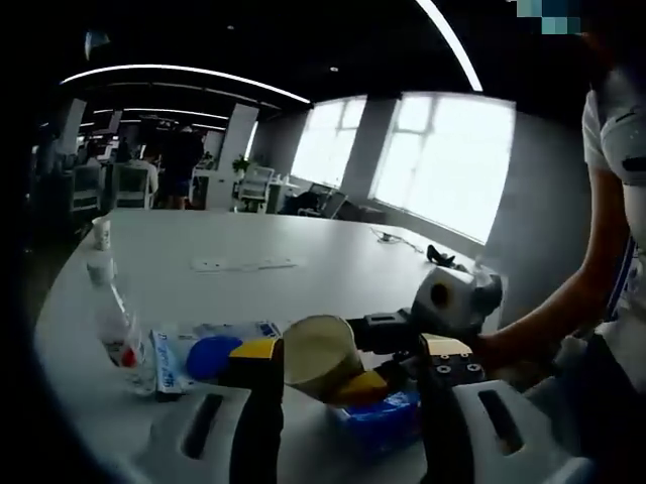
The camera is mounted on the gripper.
closer to viewer the blue packet at column 389, row 418 vs the socket panel at column 247, row 264: The blue packet
the large white table at column 303, row 242 compared to pixel column 395, row 157, nearer: The large white table at column 303, row 242
point-to-point distance the socket panel at column 247, row 264–the blue packet at column 389, row 418: 0.50m
depth reading for pixel column 465, row 251: 2.05m
